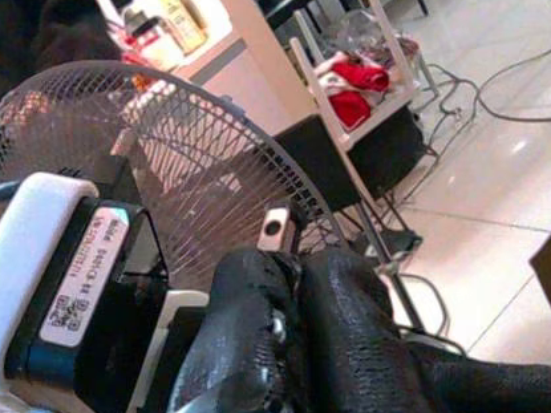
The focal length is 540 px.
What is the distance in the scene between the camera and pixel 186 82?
36.7 centimetres

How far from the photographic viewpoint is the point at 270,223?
0.470ft

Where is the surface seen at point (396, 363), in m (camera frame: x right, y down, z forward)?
(0.015, 0.020, 0.068)

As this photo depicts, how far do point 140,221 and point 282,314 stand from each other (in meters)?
0.05

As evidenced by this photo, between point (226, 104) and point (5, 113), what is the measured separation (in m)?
0.16

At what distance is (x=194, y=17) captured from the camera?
56.90 inches

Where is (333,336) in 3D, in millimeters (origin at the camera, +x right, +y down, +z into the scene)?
(8, 17, 72)

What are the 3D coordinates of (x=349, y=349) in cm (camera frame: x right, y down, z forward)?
(0.9, 1.8, 6.9)

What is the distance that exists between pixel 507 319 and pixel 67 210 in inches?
45.13

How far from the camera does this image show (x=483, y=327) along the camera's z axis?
3.691ft

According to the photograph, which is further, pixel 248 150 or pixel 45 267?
pixel 248 150

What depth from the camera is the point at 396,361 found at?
6.8cm

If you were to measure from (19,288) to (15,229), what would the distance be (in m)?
0.01

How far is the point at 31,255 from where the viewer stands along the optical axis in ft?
0.32

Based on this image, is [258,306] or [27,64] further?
[27,64]

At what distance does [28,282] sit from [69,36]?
0.85 meters

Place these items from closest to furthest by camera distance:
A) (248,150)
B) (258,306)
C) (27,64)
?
1. (258,306)
2. (248,150)
3. (27,64)

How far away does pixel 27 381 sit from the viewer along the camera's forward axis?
0.09 m

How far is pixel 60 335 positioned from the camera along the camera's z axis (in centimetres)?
9.1

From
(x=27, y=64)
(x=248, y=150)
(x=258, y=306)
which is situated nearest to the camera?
(x=258, y=306)

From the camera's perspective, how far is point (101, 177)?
0.13m
